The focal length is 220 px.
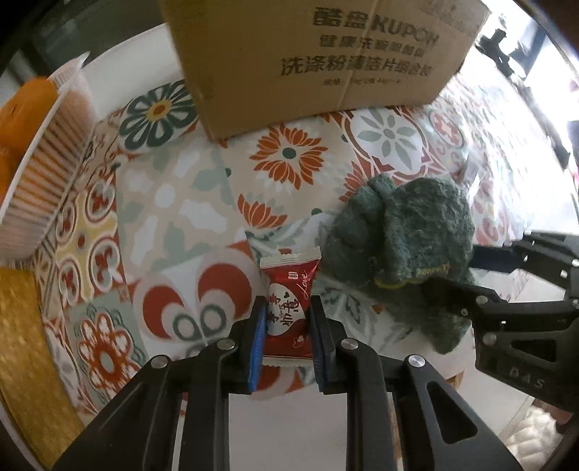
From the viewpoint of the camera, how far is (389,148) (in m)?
0.156

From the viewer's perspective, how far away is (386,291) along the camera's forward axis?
0.436 ft

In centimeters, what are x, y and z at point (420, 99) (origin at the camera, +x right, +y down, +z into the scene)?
(13.3, -14.6, 15.6)

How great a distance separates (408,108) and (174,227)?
240 millimetres

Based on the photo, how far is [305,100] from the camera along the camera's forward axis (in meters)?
0.131

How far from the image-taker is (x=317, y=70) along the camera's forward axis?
104 mm

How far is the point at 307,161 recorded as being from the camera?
148 mm

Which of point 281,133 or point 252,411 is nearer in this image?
point 252,411

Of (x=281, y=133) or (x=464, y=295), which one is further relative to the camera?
(x=281, y=133)

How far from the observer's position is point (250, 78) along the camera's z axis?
9.7 cm

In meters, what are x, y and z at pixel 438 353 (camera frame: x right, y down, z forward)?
(0.116, 0.082, 0.126)

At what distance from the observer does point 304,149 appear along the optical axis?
0.493 feet

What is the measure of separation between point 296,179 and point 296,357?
111 mm

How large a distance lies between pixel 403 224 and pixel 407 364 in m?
0.076

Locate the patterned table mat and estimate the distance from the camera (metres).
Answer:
[163, 203], 0.137 metres

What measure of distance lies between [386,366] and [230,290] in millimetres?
95

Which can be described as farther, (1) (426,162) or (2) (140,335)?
(1) (426,162)

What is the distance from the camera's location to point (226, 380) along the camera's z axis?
0.213 feet
